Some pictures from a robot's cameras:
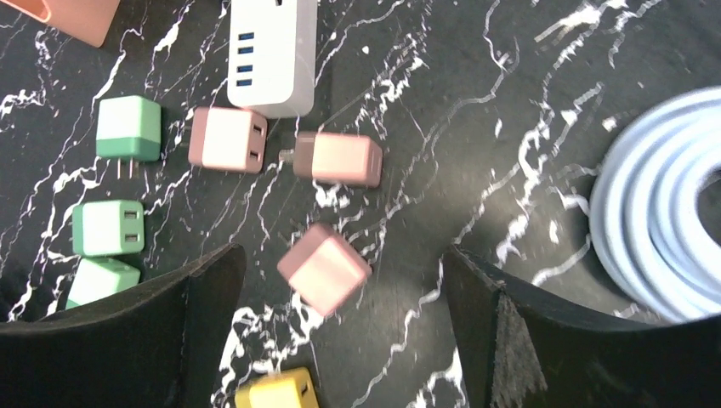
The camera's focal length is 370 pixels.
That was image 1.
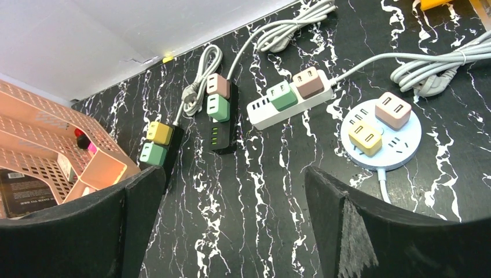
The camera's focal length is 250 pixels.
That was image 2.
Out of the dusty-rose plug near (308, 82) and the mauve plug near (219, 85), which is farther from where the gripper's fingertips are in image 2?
mauve plug
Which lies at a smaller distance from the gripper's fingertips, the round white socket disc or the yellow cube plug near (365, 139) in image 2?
yellow cube plug
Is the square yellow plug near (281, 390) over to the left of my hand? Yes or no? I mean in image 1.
Yes.
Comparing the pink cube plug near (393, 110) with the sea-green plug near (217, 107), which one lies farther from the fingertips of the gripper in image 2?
sea-green plug
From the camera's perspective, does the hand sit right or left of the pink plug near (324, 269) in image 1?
right
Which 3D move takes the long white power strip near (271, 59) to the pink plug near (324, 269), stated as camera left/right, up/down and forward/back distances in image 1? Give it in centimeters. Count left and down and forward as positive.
-3.5, 13.2, -1.2
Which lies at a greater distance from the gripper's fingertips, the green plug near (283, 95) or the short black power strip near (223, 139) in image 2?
short black power strip
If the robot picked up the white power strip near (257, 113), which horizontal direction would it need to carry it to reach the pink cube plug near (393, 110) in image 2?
right
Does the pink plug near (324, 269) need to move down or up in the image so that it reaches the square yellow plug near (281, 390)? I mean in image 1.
down
